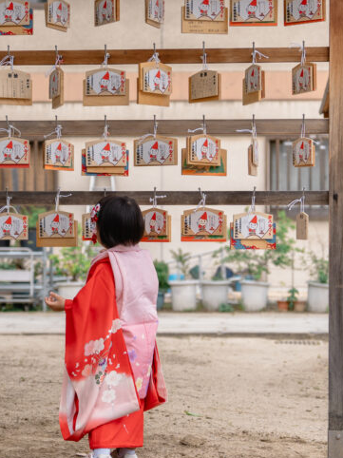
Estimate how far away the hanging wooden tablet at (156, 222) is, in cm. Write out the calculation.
Edge pixels: (155, 207), (155, 242)
Physical size ≈ 19.2 cm
Apparent size = 242 - 207 = 35 px
Focal length ≈ 880 px
Distance = focal length · physical size / apparent size = 880 · 19.2 / 35 = 482.7 cm
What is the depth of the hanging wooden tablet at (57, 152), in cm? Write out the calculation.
Edge pixels: (59, 138), (59, 170)
Physical size ≈ 17.8 cm
Apparent size = 170 - 138 = 32 px
Distance = focal length · physical size / apparent size = 880 · 17.8 / 32 = 489.5 cm
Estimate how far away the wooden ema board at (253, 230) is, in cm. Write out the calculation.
Edge pixels: (230, 230), (275, 230)
Physical size ≈ 24.5 cm
Apparent size = 275 - 230 = 45 px
Distance = focal length · physical size / apparent size = 880 · 24.5 / 45 = 479.1 cm
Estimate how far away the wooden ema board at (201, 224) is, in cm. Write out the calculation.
Edge pixels: (181, 224), (227, 224)
Physical size ≈ 25.4 cm
Apparent size = 227 - 181 = 46 px
Distance = focal length · physical size / apparent size = 880 · 25.4 / 46 = 485.9 cm
